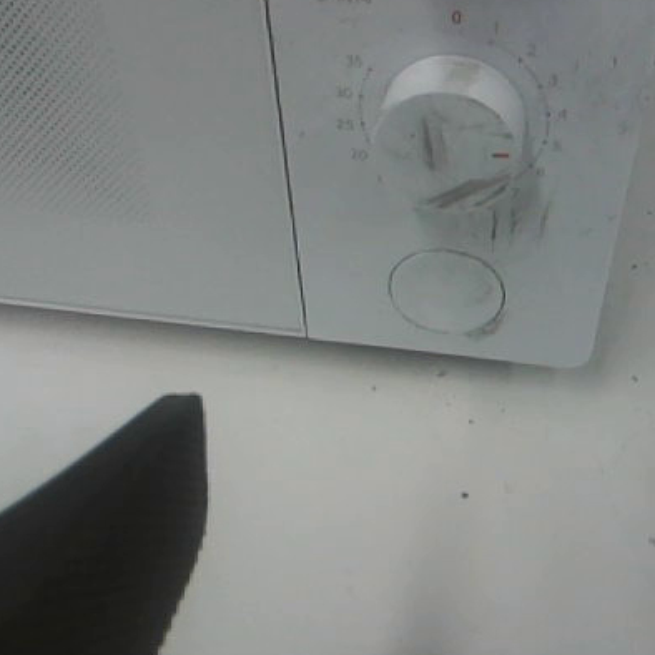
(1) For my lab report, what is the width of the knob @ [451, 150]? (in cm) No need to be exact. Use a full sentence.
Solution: In reality, the knob @ [451, 150] is 4 cm wide.
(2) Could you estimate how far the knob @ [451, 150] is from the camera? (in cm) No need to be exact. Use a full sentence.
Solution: In this image, the depth of the knob @ [451, 150] is roughly 20 cm.
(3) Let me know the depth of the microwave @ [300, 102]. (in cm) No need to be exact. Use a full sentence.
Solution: Measured from the camera, the microwave @ [300, 102] is 22 cm away.
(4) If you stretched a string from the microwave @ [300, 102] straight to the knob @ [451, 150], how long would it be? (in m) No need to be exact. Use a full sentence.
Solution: The direct distance between the microwave @ [300, 102] and the knob @ [451, 150] works out to 0.05 m.
